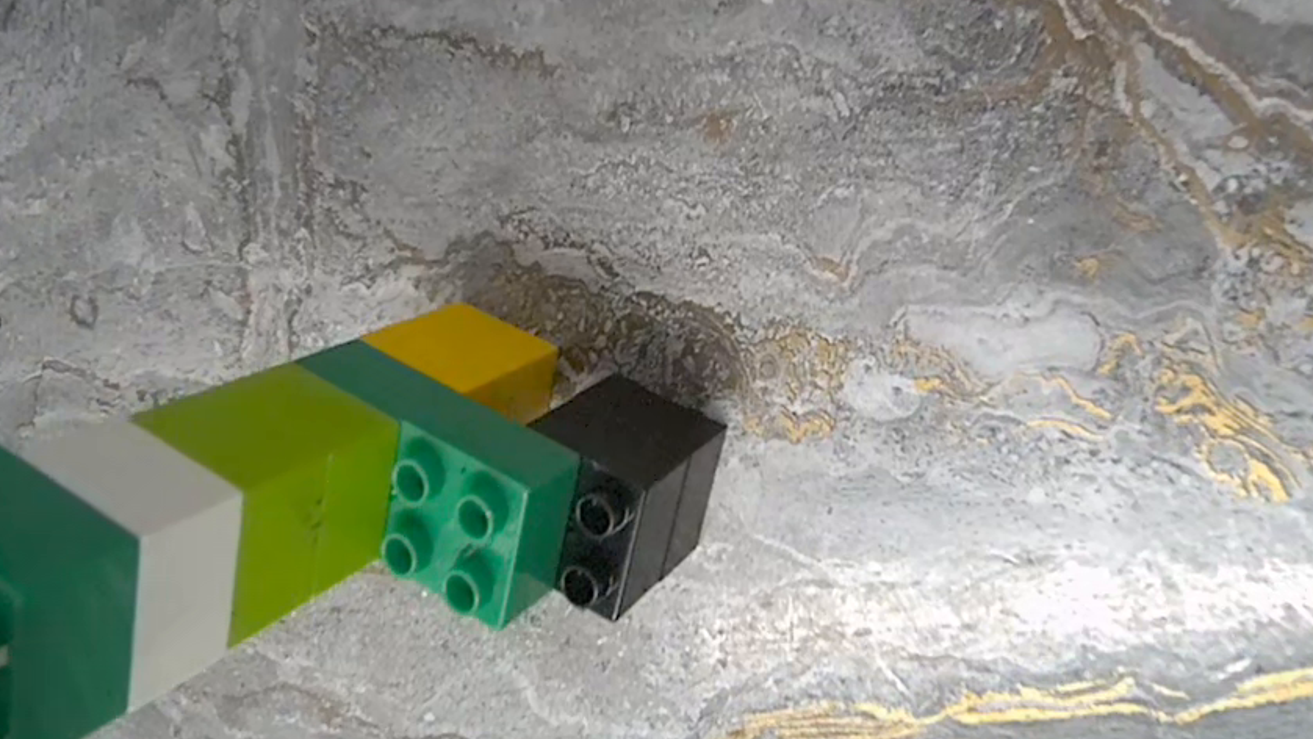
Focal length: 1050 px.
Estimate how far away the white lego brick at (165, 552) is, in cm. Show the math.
True size ≈ 4.4 cm
Edge pixels: (111, 420), (210, 663)
Size in the image = sqrt((210 - 111)^2 + (663 - 420)^2) = 262 px
Depth = focal length * true size / size in the image = 1050 * 4.4 / 262 = 17.6 cm
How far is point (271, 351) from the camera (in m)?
0.308
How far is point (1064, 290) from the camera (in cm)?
20.8
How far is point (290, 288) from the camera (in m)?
0.300
